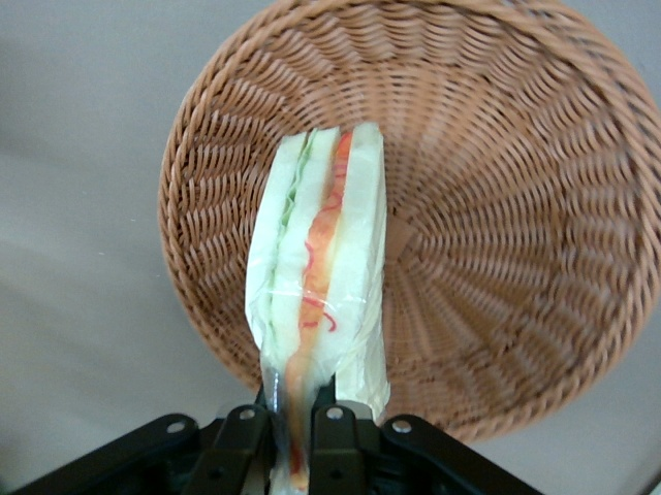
I want the one farther from the camera, point (626, 381) or the sandwich seen at (320, 289). Answer: point (626, 381)
I want the one farther from the camera, point (218, 259) or point (504, 105). Answer: point (218, 259)
I want the one farther from the camera, point (90, 248) or point (494, 185). Answer: point (90, 248)
